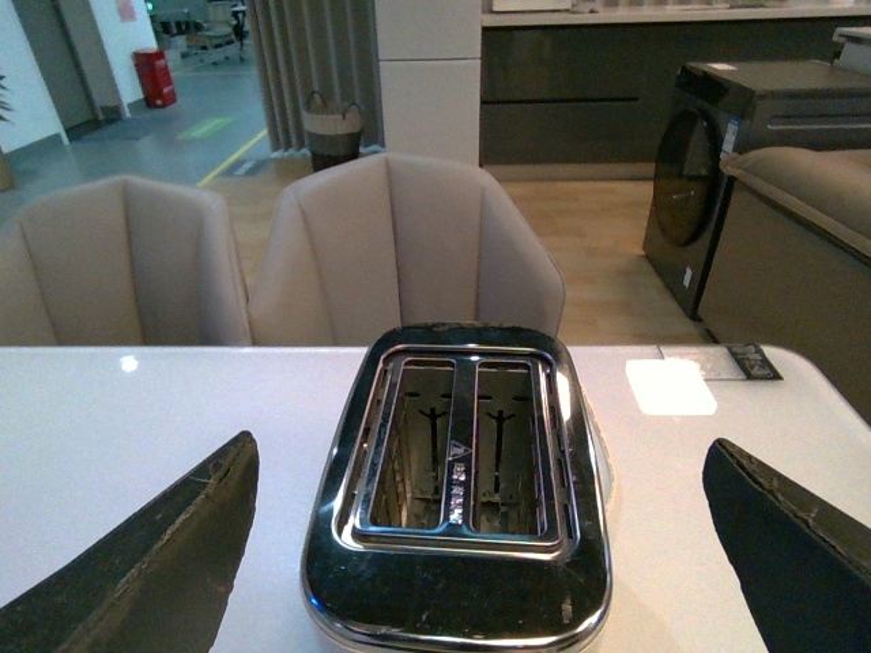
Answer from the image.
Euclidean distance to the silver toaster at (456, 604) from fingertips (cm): 16.7
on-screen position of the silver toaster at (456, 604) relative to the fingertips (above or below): below
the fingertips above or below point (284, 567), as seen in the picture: above
